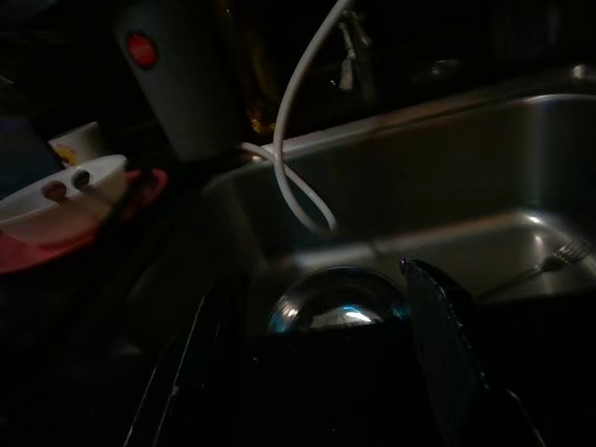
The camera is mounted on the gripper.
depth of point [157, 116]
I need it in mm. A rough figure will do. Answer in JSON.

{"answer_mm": 517}

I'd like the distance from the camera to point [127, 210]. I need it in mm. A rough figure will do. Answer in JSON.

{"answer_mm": 364}

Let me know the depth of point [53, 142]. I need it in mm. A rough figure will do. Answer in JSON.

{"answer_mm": 587}

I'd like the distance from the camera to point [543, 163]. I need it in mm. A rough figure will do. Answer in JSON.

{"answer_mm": 443}

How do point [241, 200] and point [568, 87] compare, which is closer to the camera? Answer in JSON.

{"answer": "point [568, 87]"}

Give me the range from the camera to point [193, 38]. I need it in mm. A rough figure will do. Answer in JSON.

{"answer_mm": 455}

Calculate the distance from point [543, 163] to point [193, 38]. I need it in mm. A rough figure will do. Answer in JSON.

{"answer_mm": 441}

